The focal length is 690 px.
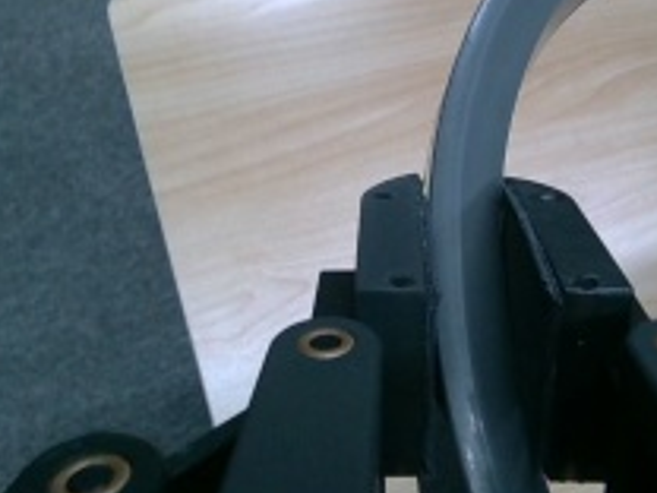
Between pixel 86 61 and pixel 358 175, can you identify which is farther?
pixel 86 61

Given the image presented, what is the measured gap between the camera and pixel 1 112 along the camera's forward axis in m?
1.077

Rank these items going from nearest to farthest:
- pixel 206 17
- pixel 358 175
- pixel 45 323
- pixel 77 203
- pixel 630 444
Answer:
pixel 630 444 < pixel 358 175 < pixel 206 17 < pixel 45 323 < pixel 77 203

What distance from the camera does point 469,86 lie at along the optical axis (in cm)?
10.3

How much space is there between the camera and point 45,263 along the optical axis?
99.1 centimetres

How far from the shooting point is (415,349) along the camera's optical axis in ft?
0.253

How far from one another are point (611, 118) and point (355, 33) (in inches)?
6.13

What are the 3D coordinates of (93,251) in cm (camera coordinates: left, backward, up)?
(32.6, -100.4, -0.4)

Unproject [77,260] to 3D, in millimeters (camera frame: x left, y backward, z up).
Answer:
(344, -997, -17)

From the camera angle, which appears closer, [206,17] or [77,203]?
[206,17]

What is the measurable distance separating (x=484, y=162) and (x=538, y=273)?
25 mm

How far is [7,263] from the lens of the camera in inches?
38.80

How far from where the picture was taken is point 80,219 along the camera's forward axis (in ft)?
3.354

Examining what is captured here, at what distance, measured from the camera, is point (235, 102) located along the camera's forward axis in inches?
13.95

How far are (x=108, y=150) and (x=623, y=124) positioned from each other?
0.859m

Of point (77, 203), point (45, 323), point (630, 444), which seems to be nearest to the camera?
point (630, 444)

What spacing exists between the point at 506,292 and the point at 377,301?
0.024 metres

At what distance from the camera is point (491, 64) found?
4.15 inches

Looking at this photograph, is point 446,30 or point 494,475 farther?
point 446,30

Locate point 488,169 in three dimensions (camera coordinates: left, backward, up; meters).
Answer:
(-0.024, -0.099, 0.011)

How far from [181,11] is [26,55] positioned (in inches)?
33.98

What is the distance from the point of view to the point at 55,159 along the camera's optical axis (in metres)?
1.055
